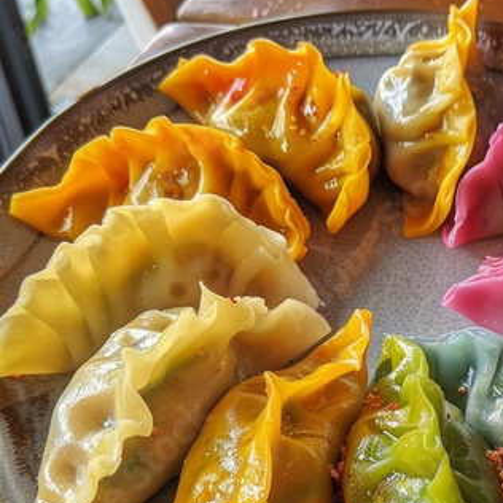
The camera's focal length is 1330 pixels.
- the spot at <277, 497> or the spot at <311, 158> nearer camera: the spot at <277, 497>
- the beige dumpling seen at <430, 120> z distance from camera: 0.385 m
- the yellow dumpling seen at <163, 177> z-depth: 0.374 m
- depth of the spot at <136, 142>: 0.371 m
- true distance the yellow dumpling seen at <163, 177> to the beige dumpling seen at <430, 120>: 0.079 m
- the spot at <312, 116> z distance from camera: 0.390 m
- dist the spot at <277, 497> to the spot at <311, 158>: 0.127 m
